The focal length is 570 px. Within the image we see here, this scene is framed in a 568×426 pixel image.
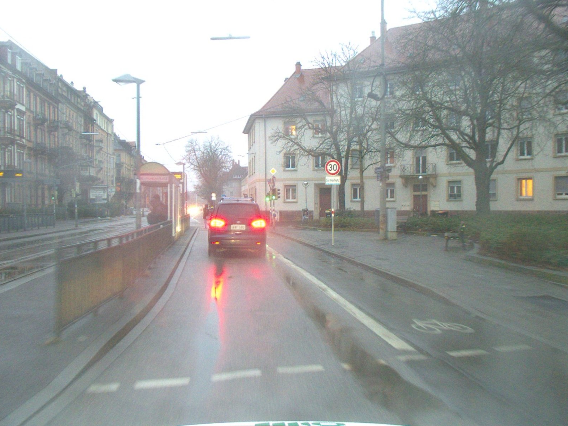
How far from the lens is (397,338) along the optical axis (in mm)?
7141

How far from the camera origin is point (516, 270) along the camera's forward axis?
499 inches

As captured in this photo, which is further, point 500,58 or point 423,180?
point 423,180

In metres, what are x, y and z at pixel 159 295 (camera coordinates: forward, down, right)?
(9.56, 1.32, -2.08)

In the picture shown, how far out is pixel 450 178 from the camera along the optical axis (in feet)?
164

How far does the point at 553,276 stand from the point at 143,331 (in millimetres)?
8286

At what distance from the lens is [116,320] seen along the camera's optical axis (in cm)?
723

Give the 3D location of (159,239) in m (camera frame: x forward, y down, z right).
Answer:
(15.05, 0.66, -3.29)

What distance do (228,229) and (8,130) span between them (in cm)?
5193

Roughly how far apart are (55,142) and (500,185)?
167ft

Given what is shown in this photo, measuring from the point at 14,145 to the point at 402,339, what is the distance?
61.2 m

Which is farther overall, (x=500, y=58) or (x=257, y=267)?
(x=257, y=267)

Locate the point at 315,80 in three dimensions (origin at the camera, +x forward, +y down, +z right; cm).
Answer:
(2215, -488, 121)

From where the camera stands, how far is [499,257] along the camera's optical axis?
14.0 meters

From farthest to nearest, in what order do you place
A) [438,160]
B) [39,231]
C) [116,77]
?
[438,160] > [39,231] > [116,77]

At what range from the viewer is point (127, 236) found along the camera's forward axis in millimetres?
9406

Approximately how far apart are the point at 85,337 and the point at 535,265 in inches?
385

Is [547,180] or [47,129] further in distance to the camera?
[47,129]

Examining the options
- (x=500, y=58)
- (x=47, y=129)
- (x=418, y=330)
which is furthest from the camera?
(x=47, y=129)

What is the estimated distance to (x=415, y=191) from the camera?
51762 millimetres

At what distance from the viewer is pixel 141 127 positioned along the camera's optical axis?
12.1 metres

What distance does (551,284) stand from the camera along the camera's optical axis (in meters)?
11.1

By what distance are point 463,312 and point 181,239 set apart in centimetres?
1778
